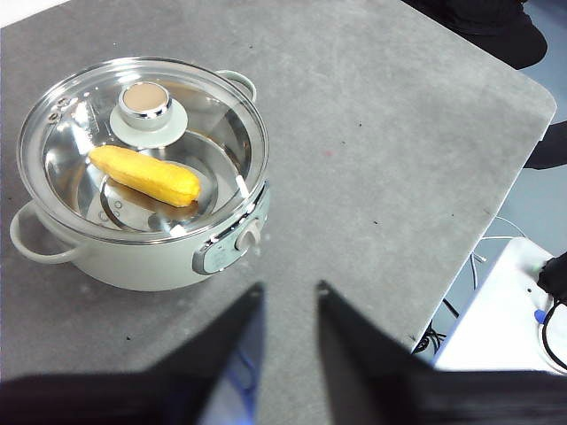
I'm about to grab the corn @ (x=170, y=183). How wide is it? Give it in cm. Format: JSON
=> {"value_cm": 4.1}
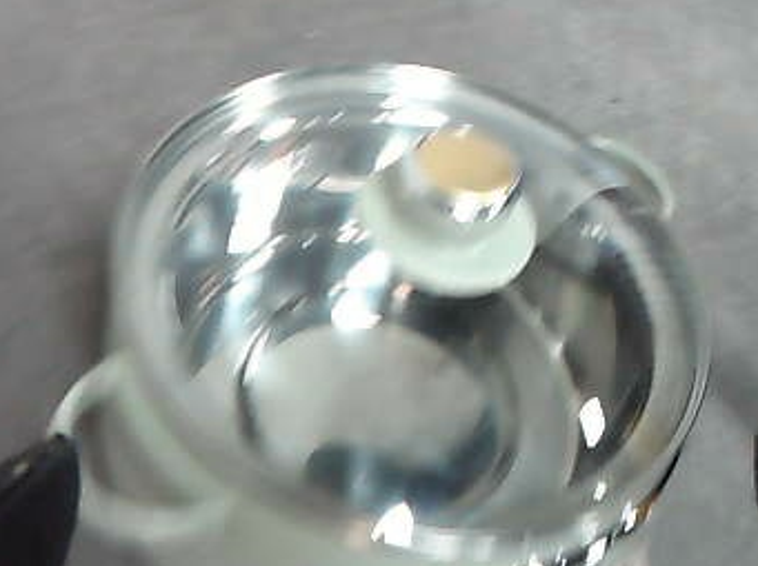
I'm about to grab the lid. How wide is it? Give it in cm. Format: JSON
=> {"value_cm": 23.6}
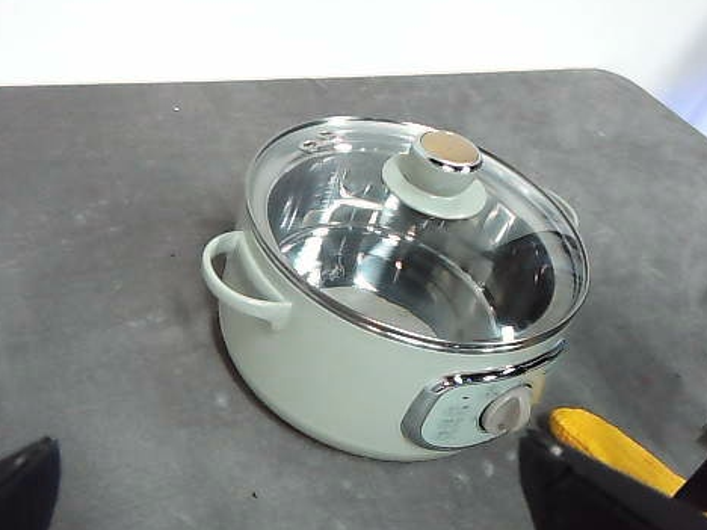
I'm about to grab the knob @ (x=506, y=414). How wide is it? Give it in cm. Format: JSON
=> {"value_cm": 3.4}
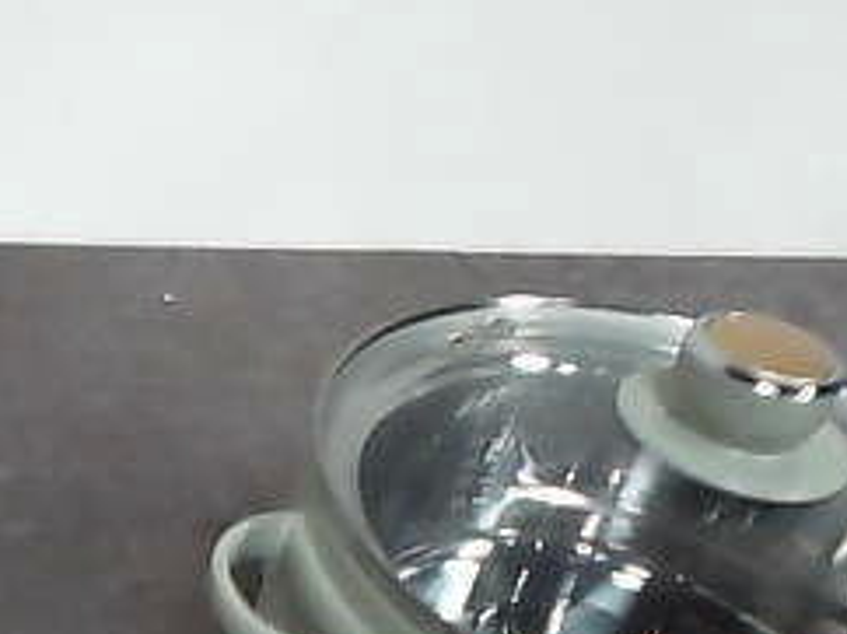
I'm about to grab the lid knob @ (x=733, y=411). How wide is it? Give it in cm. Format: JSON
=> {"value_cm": 5.7}
